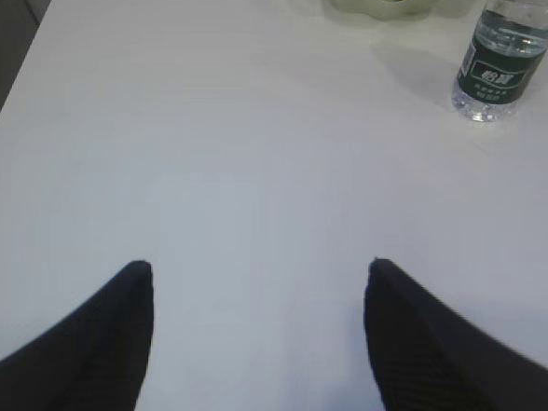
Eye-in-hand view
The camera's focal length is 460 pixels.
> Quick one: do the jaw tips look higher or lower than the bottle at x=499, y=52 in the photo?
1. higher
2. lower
2.
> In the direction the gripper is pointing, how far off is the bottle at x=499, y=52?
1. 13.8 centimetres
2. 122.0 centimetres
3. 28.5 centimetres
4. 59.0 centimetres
3.
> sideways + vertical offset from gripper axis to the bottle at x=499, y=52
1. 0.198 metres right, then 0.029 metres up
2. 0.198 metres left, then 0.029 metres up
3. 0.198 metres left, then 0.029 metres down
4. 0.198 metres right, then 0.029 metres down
1.
